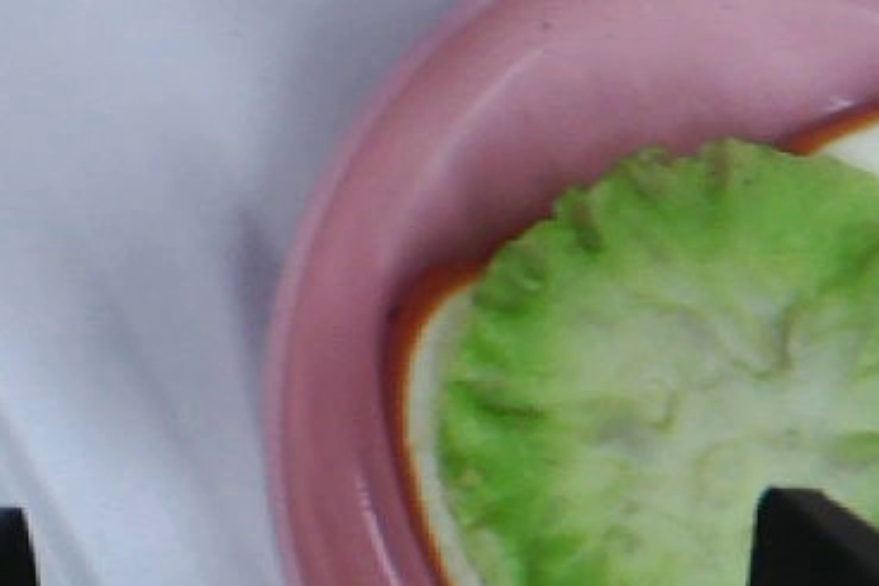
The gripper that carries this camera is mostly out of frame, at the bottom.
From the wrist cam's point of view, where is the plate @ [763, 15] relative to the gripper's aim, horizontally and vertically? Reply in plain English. I'd say 3.2 in to the right and 1.4 in up.
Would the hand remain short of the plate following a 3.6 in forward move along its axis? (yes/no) yes
